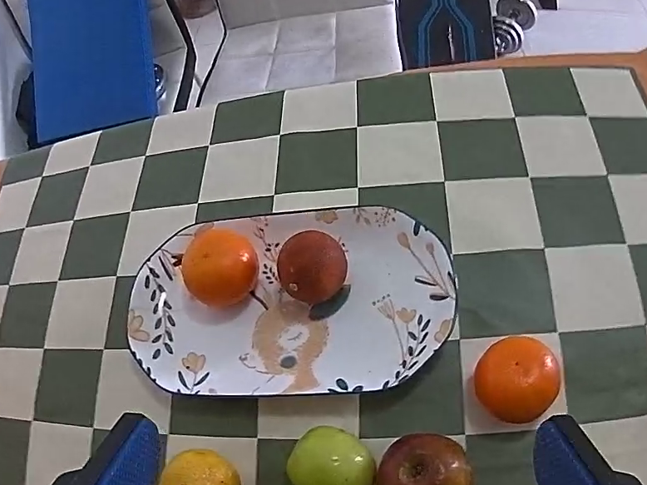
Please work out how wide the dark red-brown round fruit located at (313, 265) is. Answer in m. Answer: 0.055 meters
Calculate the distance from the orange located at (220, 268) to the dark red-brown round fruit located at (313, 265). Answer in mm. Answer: 74 millimeters
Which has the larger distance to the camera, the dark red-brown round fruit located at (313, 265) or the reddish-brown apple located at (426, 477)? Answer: the dark red-brown round fruit
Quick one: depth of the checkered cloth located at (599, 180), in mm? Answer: 428 millimeters
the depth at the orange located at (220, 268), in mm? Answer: 389 millimeters
